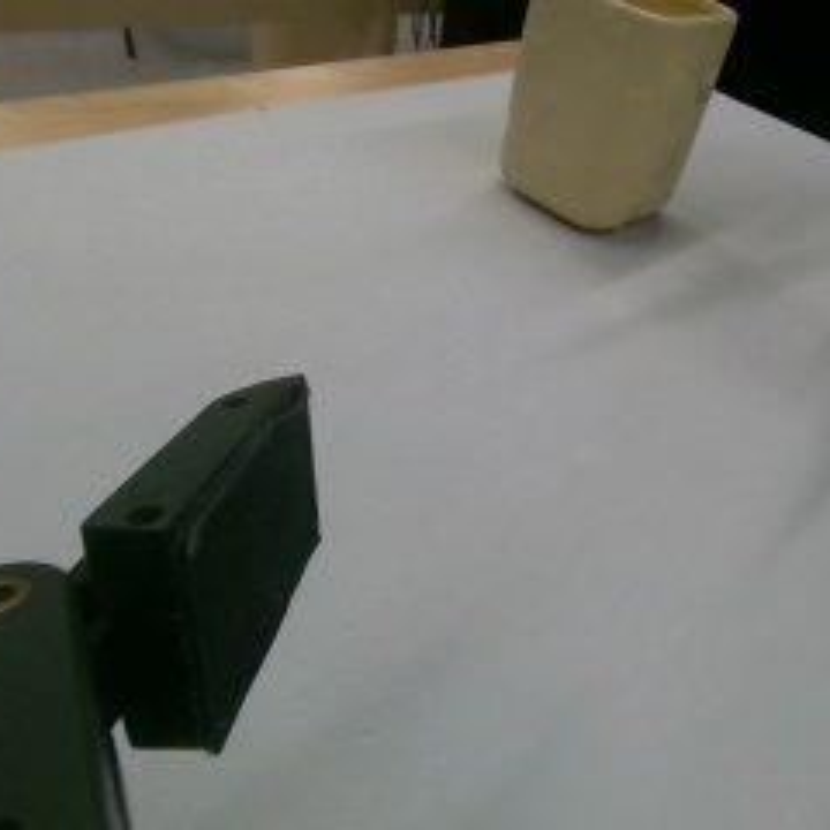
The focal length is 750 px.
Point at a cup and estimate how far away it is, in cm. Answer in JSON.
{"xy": [620, 63], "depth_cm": 34.4}
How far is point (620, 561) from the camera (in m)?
0.238
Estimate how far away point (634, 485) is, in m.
0.265
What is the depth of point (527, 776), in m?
0.181
